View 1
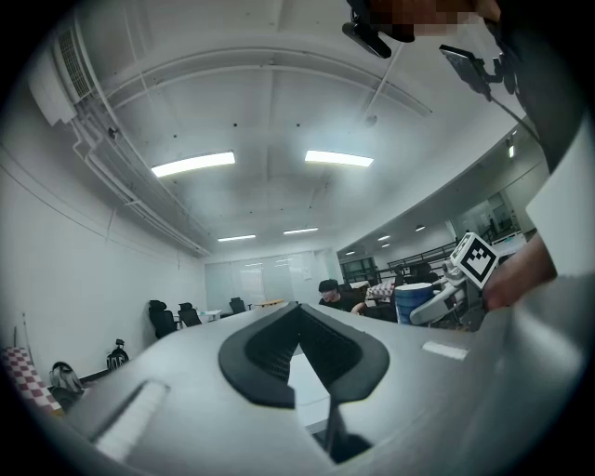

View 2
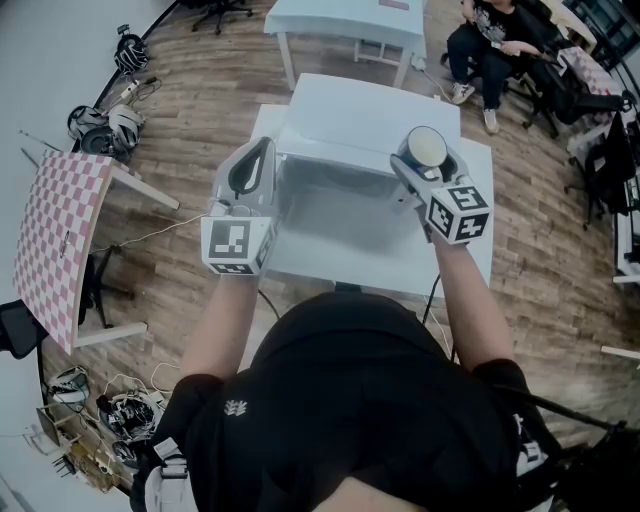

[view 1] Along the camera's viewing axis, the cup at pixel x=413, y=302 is 0.6 ft out.
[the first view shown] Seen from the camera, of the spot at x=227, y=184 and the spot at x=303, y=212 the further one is the spot at x=303, y=212.
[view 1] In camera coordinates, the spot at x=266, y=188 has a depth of 12.7 ft.
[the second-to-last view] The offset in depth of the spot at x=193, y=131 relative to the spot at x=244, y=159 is -3.2 ft.
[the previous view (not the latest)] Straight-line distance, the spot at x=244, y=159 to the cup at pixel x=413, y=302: 11.1 ft.
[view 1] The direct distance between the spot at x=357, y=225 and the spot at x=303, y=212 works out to 7.2 ft.
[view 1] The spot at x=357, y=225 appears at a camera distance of 15.8 ft.
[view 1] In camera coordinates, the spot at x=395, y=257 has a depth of 25.3 ft.
